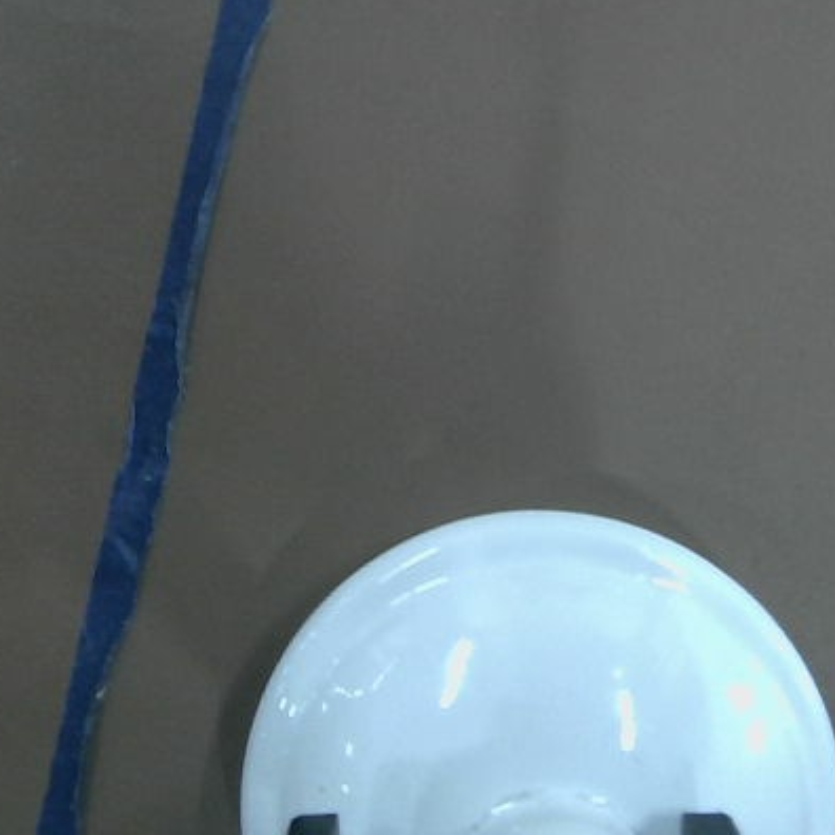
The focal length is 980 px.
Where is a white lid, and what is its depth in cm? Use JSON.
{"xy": [547, 669], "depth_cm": 17.3}
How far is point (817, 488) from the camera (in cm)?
18.5
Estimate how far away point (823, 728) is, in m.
0.175
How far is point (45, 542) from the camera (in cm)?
19.0
